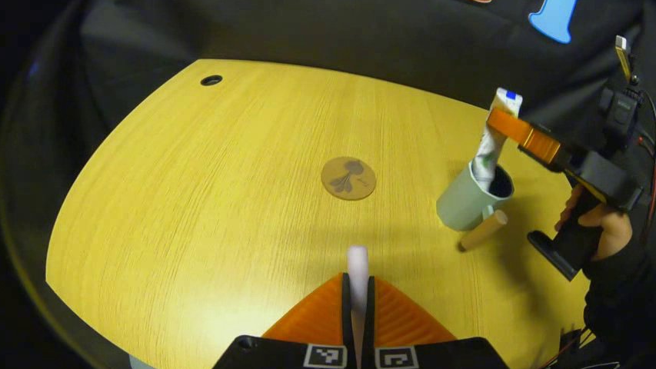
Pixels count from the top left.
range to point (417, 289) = 27.7 cm.
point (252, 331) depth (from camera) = 22.2 cm.
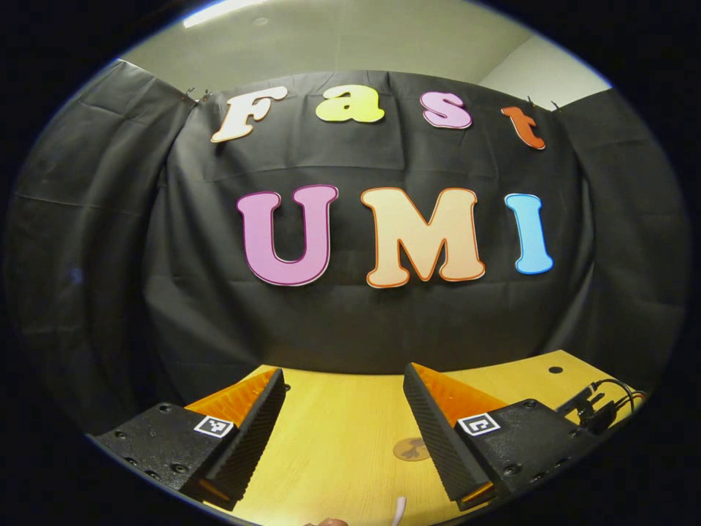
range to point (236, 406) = 7.9 cm.
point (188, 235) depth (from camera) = 61.0 cm.
